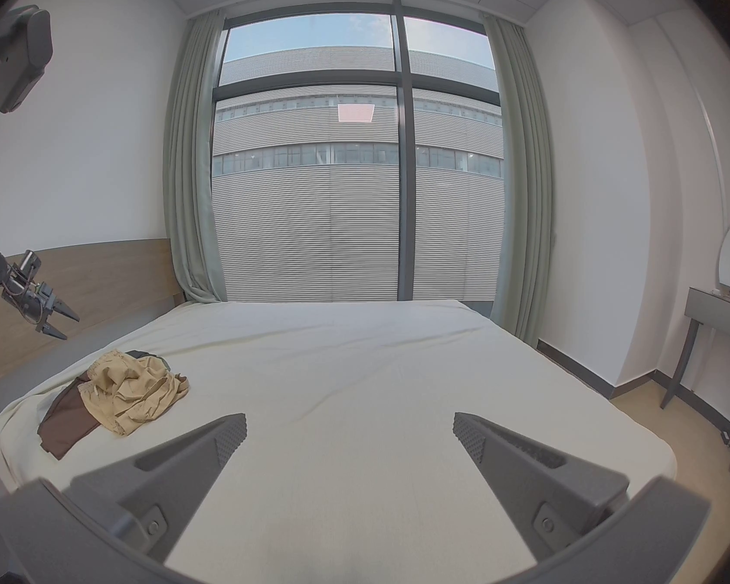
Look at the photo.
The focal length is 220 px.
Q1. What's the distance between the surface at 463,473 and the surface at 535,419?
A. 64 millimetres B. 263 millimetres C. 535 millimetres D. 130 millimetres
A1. B. 263 millimetres

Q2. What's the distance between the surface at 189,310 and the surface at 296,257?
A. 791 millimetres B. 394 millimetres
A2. A. 791 millimetres

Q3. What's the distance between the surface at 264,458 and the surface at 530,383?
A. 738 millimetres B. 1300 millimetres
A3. A. 738 millimetres

